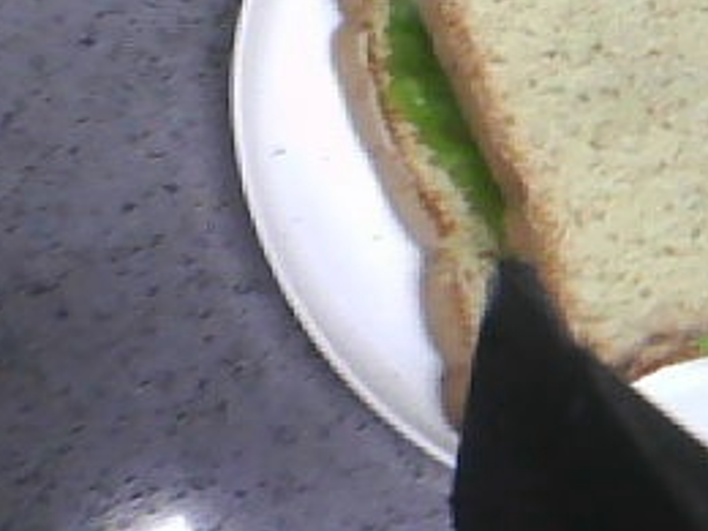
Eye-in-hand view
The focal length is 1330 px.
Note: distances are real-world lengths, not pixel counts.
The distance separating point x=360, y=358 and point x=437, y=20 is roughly 0.077 meters.
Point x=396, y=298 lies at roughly 0.321 meters from the camera.
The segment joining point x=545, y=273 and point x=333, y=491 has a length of 0.072 meters.
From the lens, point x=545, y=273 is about 0.292 meters away.
